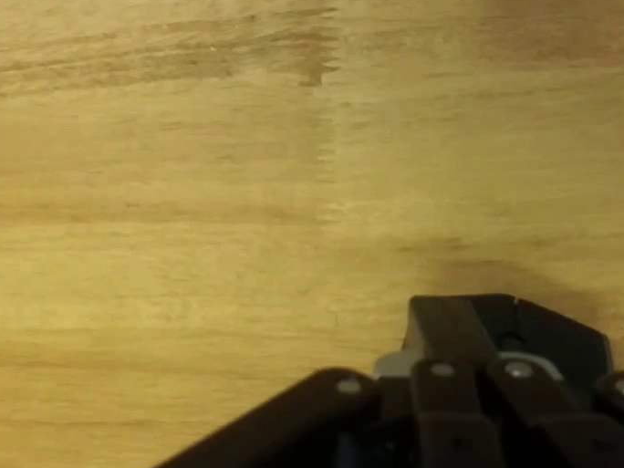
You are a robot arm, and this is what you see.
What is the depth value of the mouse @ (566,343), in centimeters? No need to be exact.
About 18 cm from the camera.
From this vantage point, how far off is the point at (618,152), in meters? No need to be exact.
About 0.20 m.
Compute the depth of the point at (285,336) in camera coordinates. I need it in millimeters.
Roughly 212 mm.
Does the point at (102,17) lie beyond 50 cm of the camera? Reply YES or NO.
NO
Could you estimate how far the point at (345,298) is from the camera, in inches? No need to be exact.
About 8 in from the camera.
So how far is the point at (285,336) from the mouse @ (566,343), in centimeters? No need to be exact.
It comes to 8 cm.
